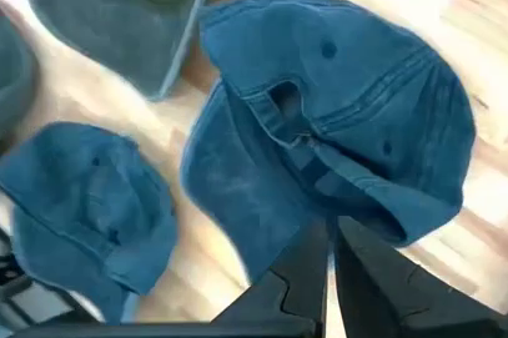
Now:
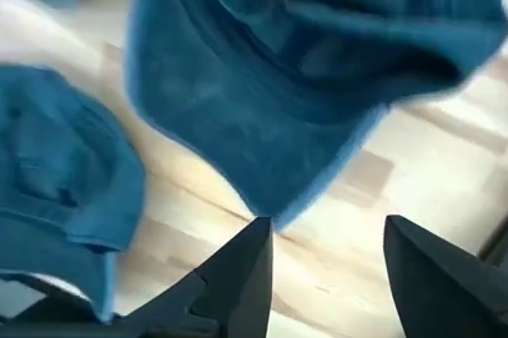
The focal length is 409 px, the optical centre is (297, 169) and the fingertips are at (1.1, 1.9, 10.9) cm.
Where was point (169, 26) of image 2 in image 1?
[221, 135]
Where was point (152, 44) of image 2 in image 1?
[206, 144]
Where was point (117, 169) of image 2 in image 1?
[158, 224]
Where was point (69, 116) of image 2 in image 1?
[133, 177]
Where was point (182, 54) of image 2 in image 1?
[228, 155]
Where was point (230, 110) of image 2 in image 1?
[254, 204]
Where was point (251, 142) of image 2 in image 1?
[263, 232]
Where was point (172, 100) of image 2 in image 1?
[213, 185]
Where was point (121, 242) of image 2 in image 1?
[143, 288]
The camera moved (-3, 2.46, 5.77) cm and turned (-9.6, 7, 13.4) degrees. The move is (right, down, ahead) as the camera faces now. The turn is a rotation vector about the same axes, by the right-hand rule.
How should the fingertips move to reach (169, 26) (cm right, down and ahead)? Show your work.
In image 1: (221, 135)
Lens distortion: small
With the camera's turn undone = (221, 135) rotated by (9.6, -7, -13.4) degrees = (151, 89)
Shift in y = 89 - 26 = 63 px
Pixels from centre = 89 - 169 = -80 px
Depth = (focal length * move down - pixels from centre * move ahead) / shift = (409 * 2.46 - (-80) * 5.77) / 63 = (1006.14 - (-461.6)) / 63 = 1467.74 / 63 = 23.3 cm
Right of the camera = (x - centre x) * depth / focal length = (169 - 297) * 23.3 / 409 = -7.3 cm
Down from the camera = (y - centre y) * depth / focal length = (26 - 169) * 23.3 / 409 = -8.1 cm
Offset = (right, down, depth) - fingertips = (-7.3, -8.1, 23.3) - (1.1, 1.9, 10.9) = (-8.4, -10.0, 12.4) cm
Between the fingers? no
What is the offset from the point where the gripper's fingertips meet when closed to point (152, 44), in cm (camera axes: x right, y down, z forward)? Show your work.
In image 1: (206, 144)
Lens distortion: small
With the camera's turn undone = (206, 144) rotated by (9.6, -7, -13.4) degrees = (138, 102)
Shift in y = 102 - 44 = 58 px
Pixels from centre = 102 - 169 = -67 px
Depth = (focal length * move down - pixels from centre * move ahead) / shift = (409 * 2.46 - (-67) * 5.77) / 58 = (1006.14 - (-386.59)) / 58 = 1392.73 / 58 = 24.0 cm
Right of the camera = (x - centre x) * depth / focal length = (152 - 297) * 24.0 / 409 = -8.5 cm
Down from the camera = (y - centre y) * depth / focal length = (44 - 169) * 24.0 / 409 = -7.3 cm
Offset = (right, down, depth) - fingertips = (-8.5, -7.3, 24.0) - (1.1, 1.9, 10.9) = (-9.6, -9.2, 13.1) cm
Between the fingers? no
